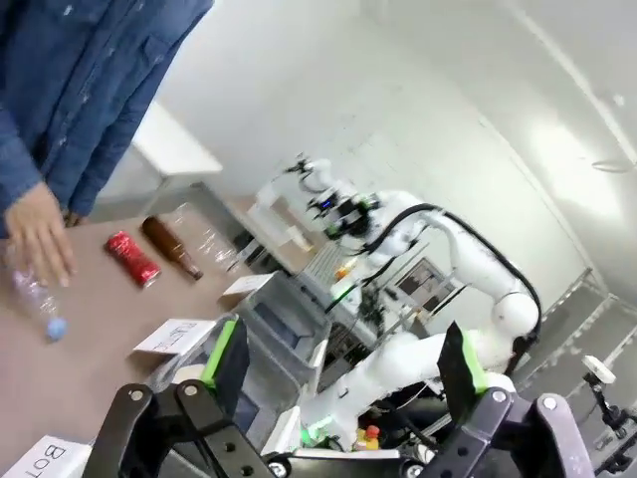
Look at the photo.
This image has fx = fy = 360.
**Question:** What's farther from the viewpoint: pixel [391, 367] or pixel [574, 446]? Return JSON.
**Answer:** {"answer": "pixel [391, 367]"}

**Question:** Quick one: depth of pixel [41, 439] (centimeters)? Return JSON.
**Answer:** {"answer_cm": 35.0}

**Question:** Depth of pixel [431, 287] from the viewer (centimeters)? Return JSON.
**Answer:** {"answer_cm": 255.3}

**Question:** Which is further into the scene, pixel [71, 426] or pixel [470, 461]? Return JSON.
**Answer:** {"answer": "pixel [71, 426]"}

